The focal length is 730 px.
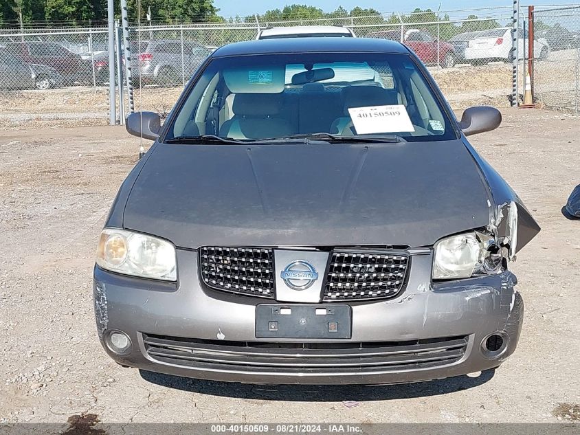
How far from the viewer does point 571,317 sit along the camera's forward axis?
4329 millimetres

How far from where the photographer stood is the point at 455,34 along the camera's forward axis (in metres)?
23.8

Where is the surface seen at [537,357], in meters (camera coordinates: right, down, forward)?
(1.29, 0.73, 3.82)

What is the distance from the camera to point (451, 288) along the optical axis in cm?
295

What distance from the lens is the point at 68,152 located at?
11.8 metres

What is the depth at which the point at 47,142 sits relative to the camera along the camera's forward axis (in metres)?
13.1

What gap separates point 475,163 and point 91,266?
3052 millimetres

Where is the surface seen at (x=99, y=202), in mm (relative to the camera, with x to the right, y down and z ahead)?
(-2010, -159, 7726)

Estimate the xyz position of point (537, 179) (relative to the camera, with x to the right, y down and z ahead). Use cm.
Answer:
(283, -44, 840)

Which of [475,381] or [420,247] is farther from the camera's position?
[475,381]

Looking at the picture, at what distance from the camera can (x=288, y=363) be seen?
115 inches

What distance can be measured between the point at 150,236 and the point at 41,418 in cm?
97

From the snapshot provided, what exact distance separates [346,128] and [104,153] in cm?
795

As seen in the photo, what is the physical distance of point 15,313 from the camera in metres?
4.51

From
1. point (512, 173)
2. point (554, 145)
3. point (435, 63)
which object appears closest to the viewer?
point (512, 173)

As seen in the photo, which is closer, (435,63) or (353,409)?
(353,409)

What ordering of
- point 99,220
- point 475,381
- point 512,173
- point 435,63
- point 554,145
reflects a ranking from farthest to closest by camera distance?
point 435,63 → point 554,145 → point 512,173 → point 99,220 → point 475,381

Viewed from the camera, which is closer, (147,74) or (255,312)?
(255,312)

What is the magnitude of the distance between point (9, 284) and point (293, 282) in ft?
9.62

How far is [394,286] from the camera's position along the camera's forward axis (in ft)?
9.57

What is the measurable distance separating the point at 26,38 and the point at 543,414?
2676 centimetres

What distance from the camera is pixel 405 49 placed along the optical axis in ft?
16.2

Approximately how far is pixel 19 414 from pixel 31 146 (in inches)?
396
